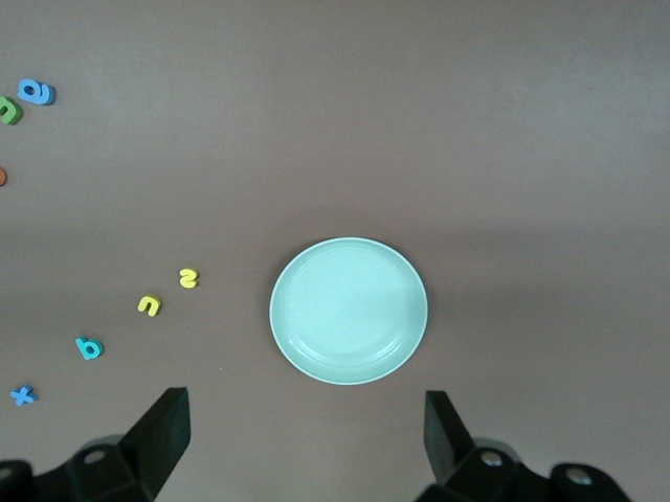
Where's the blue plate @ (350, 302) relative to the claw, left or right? right
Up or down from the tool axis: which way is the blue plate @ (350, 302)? down
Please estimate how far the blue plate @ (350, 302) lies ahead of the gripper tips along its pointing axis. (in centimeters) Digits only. 35.8
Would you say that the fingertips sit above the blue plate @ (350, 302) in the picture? no
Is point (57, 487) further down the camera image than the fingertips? yes
